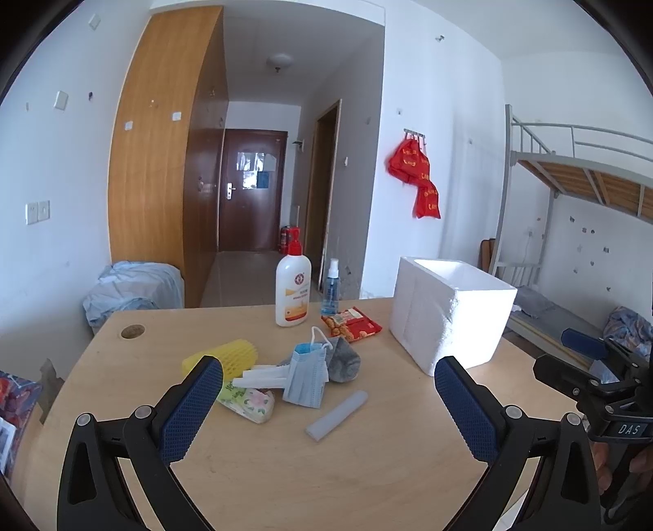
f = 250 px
[request] Can you tell if the grey sock at (345, 360) is more than 0.8 metres away from the camera?
[reply] no
[request] Can you tell if the spot at (396, 457) is more than 0.49 metres away from the camera?
[reply] no
[request] Can you tell if the spot at (123, 254) is more than 3 metres away from the camera?
[reply] no
